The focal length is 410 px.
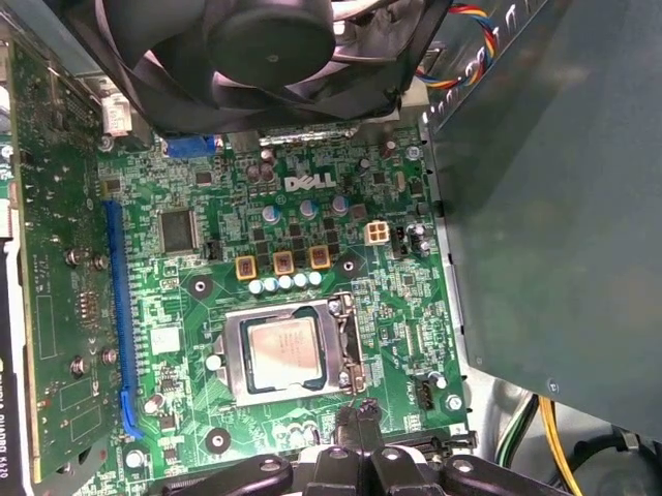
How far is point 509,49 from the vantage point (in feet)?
0.48

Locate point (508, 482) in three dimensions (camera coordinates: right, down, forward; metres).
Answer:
(0.041, 0.052, 0.092)

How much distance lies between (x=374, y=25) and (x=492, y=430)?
20.4 centimetres

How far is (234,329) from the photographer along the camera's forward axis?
20.2 centimetres

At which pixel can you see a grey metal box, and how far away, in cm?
[559, 207], 13.2 cm

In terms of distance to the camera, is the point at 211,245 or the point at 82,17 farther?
the point at 211,245

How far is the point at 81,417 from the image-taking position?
148 mm

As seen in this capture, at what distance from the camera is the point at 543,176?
5.42 inches

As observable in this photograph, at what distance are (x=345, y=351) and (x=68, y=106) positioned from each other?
16.5cm

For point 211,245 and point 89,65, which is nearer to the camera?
point 89,65

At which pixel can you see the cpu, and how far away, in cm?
[281,352], 19.9 cm

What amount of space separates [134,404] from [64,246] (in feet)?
0.27

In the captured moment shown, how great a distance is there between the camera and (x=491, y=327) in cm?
19.1

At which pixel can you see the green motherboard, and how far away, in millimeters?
(164, 309), 202 millimeters

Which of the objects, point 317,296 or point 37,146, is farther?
point 317,296

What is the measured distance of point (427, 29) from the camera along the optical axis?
0.12 m

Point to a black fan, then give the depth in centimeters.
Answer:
(273, 47), 11.4 centimeters

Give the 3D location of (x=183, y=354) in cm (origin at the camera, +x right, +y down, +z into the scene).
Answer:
(-7.2, 5.0, 20.0)

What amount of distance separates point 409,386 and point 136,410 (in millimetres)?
132

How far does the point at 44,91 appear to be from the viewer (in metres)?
0.15

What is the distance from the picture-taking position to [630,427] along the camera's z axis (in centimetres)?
11.4
